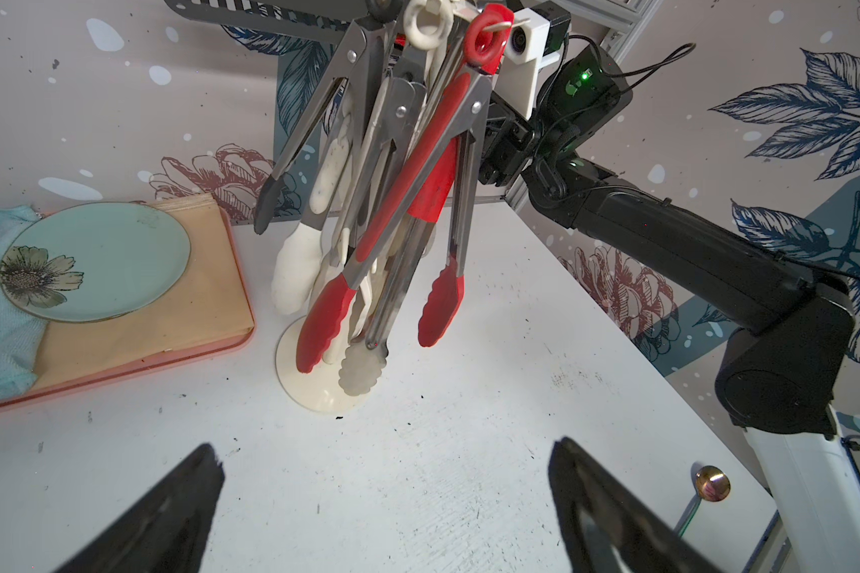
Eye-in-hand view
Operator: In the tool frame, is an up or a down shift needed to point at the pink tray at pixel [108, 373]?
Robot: Down.
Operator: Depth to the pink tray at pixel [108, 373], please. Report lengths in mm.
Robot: 375mm.
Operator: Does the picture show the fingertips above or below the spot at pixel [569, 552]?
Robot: Above.
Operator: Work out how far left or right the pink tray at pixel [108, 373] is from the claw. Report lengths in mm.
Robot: 301mm to the left.
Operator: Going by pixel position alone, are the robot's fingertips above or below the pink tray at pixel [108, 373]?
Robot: Below.
